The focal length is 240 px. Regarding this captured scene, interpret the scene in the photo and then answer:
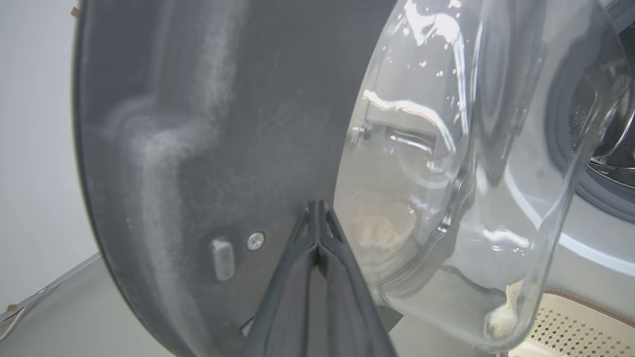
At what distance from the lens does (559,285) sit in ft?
1.329

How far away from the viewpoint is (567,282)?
0.396m

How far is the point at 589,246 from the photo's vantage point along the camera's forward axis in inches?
14.32

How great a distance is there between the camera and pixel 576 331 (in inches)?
15.60

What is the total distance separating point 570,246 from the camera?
0.374 metres

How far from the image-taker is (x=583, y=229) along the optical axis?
1.189 feet

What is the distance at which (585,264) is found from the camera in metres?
0.365

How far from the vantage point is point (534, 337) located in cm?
44.1
